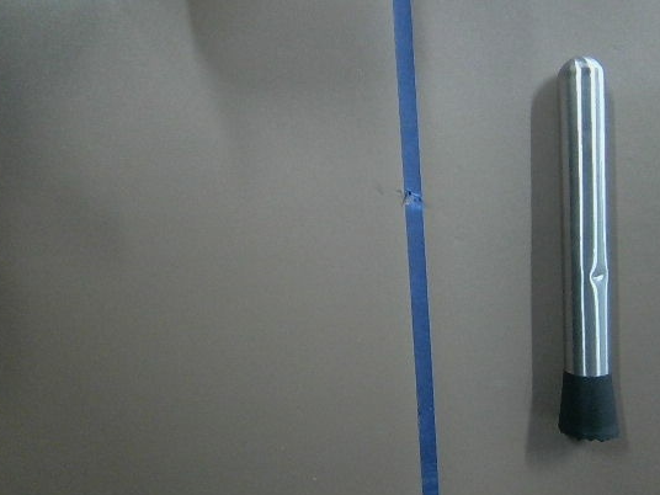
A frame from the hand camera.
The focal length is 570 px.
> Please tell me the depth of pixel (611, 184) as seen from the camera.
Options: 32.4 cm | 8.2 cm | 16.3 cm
32.4 cm
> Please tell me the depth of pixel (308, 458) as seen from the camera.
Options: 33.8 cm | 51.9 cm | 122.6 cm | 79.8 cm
33.8 cm
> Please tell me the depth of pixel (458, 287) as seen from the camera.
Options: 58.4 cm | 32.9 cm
32.9 cm
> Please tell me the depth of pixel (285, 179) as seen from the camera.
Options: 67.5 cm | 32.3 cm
32.3 cm
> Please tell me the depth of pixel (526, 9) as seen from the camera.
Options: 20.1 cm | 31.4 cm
31.4 cm
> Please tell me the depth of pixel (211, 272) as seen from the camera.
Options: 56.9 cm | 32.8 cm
32.8 cm
